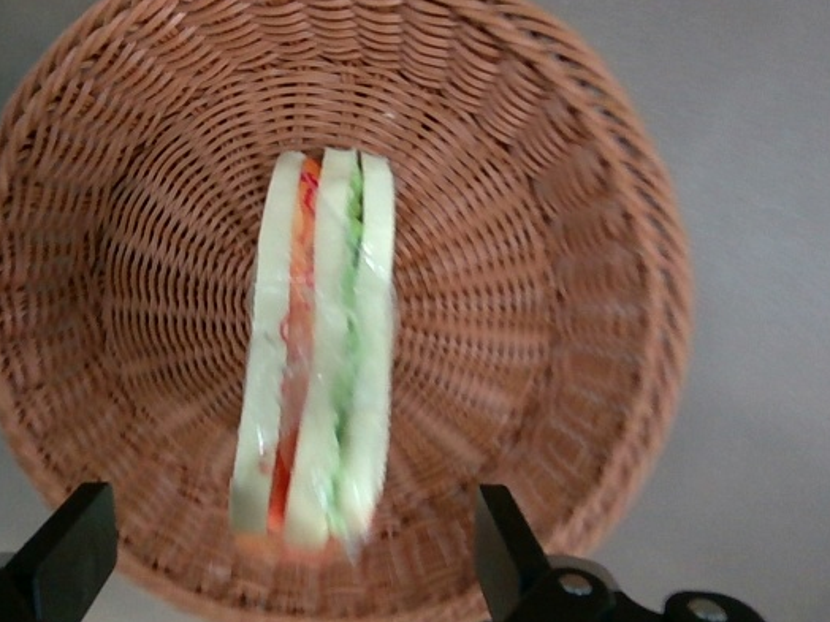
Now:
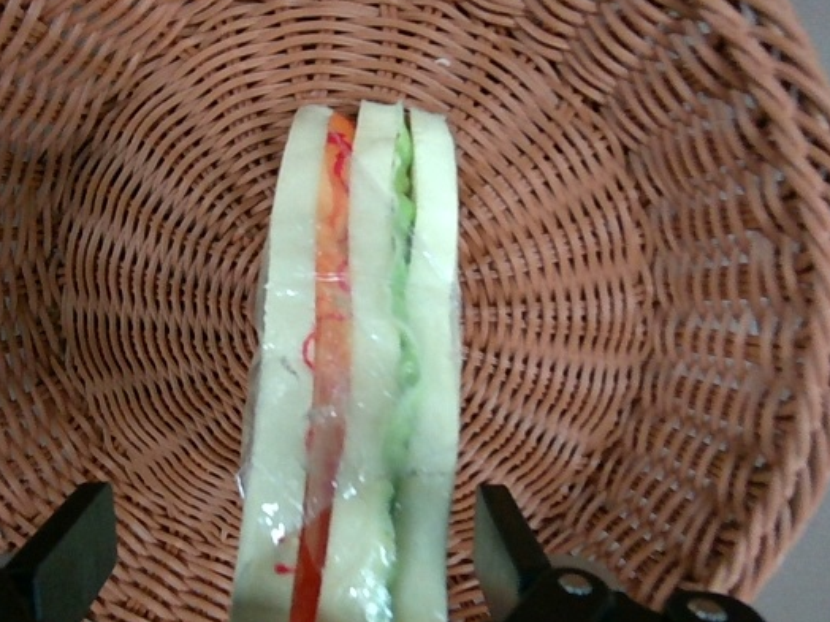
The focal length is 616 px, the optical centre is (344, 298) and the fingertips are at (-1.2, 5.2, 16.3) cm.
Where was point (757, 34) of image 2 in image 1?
[598, 104]
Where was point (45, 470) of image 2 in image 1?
[92, 433]
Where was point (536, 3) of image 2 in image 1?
[453, 74]
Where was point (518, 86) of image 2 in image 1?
[446, 132]
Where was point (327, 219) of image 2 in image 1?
[298, 237]
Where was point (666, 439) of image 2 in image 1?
[569, 401]
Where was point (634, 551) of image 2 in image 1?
[545, 487]
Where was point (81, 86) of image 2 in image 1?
[118, 137]
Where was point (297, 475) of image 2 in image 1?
[274, 409]
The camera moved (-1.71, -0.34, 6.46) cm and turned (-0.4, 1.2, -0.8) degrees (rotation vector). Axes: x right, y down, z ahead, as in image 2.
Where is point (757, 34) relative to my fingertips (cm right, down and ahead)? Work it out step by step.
In image 1: (598, 104)
Lens distortion: small
Without the rotation = (598, 104) rotated by (0.4, -1.2, 0.8) degrees = (586, 104)
Shift in x = 586 - 757 = -171 px
Pixels from centre = 586 - 344 = 242 px
Depth = (focal length · move right - pixels from centre · move ahead) / shift = (616 · (-1.71) - 242 · 6.46) / (-171) = (-1053.36 - 1563.32) / (-171) = -2616.68 / (-171) = 15.3 cm
Right of the camera = (x - centre x) · depth / focal length = (757 - 344) · 15.3 / 616 = 10.3 cm
Down from the camera = (y - centre y) · depth / focal length = (34 - 298) · 15.3 / 616 = -6.6 cm
From the fingertips = (right, down, depth) - fingertips = (10.3, -6.6, 15.3) - (-1.2, 5.2, 16.3) = (11.5, -11.8, -1.0) cm
Is that point where the fingertips would close? no
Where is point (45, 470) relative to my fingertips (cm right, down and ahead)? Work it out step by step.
In image 1: (92, 433)
Lens distortion: small
Without the rotation = (92, 433) rotated by (0.4, -1.2, 0.8) degrees = (75, 426)
Shift in y = 426 - 470 = -44 px
Pixels from centre = 426 - 298 = 128 px
Depth = (focal length · move down - pixels from centre · move ahead) / shift = (616 · (-0.34) - 128 · 6.46) / (-44) = (-209.44 - 826.88) / (-44) = -1036.32 / (-44) = 23.6 cm
Right of the camera ≈ -11.6 cm
Down from the camera ≈ 6.7 cm
From the fingertips = (right, down, depth) - fingertips = (-11.6, 6.7, 23.6) - (-1.2, 5.2, 16.3) = (-10.4, 1.5, 7.3) cm
Is that point where the fingertips would close? no
